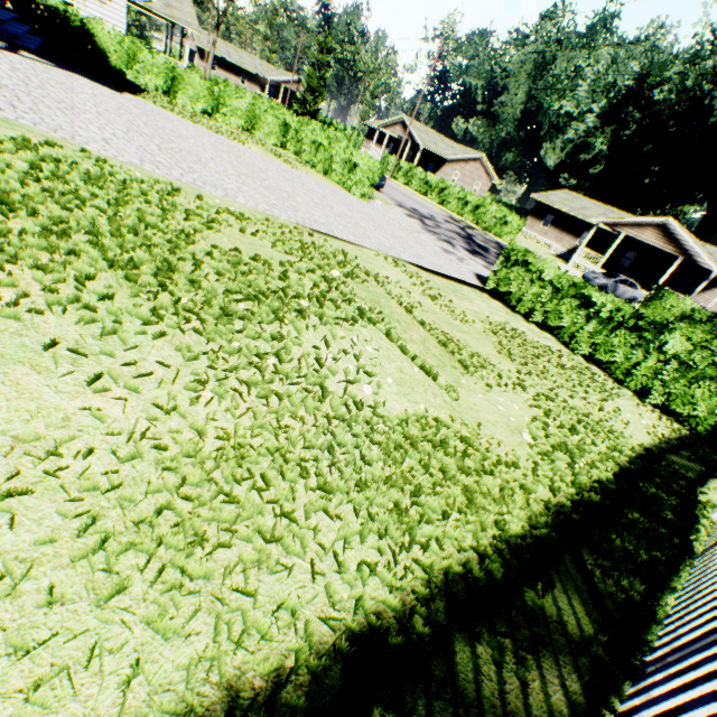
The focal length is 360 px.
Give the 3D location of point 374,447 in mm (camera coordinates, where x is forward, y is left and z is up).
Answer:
(2928, -133, -727)

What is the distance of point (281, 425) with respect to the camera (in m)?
2.53

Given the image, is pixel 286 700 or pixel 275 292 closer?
pixel 286 700

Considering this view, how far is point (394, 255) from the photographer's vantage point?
1020cm

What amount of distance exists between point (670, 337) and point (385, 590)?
1061 cm

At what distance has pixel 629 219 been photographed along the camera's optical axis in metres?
31.6

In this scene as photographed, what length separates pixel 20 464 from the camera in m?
1.71

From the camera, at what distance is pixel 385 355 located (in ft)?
12.4

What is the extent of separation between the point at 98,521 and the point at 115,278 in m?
1.73

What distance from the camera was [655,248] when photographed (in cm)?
3231

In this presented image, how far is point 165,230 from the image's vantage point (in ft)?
11.8

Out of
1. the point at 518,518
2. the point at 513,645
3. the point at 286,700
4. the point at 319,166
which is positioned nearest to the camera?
the point at 286,700

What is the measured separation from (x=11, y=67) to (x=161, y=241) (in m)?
9.18

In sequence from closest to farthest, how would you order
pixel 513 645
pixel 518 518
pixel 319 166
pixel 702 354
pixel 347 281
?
pixel 513 645, pixel 518 518, pixel 347 281, pixel 702 354, pixel 319 166

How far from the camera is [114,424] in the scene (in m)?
2.01

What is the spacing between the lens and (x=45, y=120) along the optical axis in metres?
5.90

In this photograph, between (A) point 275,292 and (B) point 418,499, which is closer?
(B) point 418,499

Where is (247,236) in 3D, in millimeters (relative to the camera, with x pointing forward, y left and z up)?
(4801, 1493, 1628)

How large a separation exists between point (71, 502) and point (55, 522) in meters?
0.10

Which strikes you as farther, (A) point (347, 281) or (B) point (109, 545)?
(A) point (347, 281)

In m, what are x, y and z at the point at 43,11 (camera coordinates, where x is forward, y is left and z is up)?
(16.16, 14.21, 15.63)

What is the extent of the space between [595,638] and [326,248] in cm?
633

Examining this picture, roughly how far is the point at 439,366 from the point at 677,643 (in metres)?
3.37
